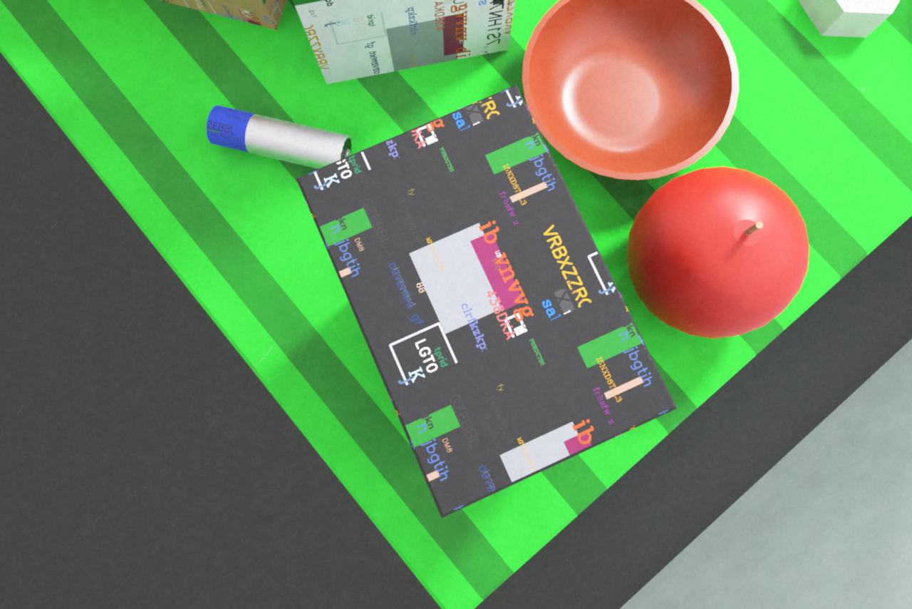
**How distant is the bowl located at x=630, y=84 from the box located at x=483, y=299?**
approx 0.206 meters

**Camera-to-bowl located at x=630, y=84 range?**
About 0.324 meters from the camera.

**Looking at this photo, is point x=782, y=279 farther from the camera than the box located at x=483, y=299? Reply YES or NO.**
YES

**How far is point x=782, y=279 away from the battery located at x=276, y=137?**
Estimated: 0.224 meters.

**What distance is the battery located at x=276, y=137 from the camera at?**
Looks like 0.306 meters.

**Point x=452, y=520 vs point x=895, y=479, which is nearer the lens?**
The closer one is point x=452, y=520.

**What is the true 3D distance from point x=377, y=289 to point x=558, y=297?**
Roughly 0.045 meters.

**Is it more than 0.3 meters from the camera to point x=558, y=297? Reply YES or NO.**
NO

